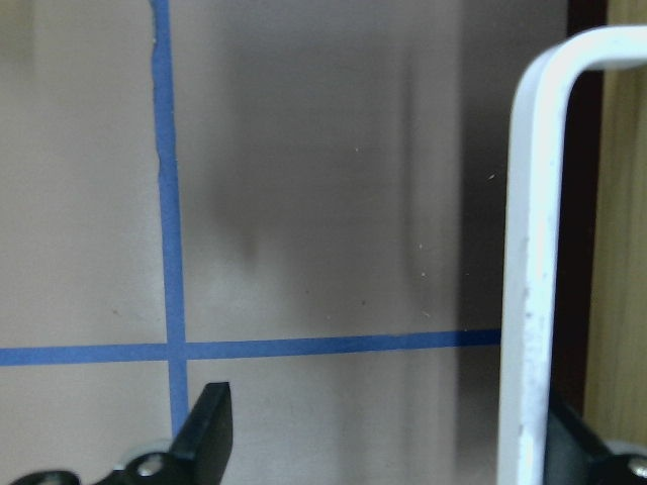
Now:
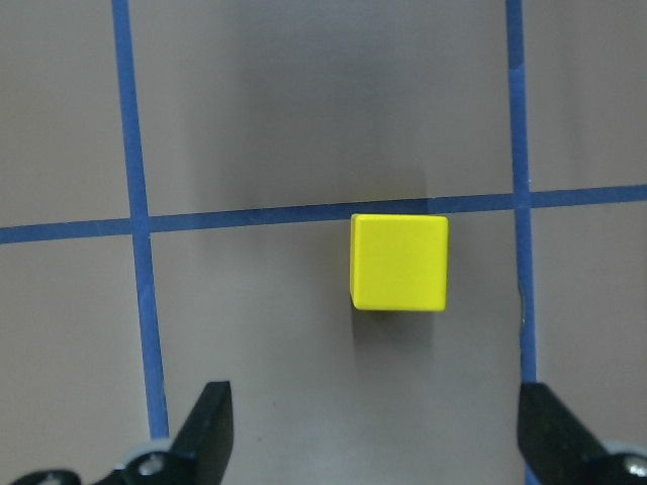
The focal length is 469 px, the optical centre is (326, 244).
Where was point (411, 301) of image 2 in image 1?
out of view
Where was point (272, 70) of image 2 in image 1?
out of view
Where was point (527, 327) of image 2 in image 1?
[163, 52]
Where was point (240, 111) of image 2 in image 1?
out of view
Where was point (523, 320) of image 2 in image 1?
[157, 42]
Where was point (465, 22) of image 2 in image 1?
out of view
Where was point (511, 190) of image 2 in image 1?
out of view
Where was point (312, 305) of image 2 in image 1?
out of view
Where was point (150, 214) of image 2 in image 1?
out of view
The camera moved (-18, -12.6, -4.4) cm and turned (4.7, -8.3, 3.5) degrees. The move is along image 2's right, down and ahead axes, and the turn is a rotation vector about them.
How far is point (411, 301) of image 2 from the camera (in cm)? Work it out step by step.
Same point in image 1: out of view, so can't triangulate
Estimated depth ~ 24.9 cm
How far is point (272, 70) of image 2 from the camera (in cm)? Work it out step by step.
Same point in image 1: out of view, so can't triangulate
Estimated depth ~ 28.7 cm
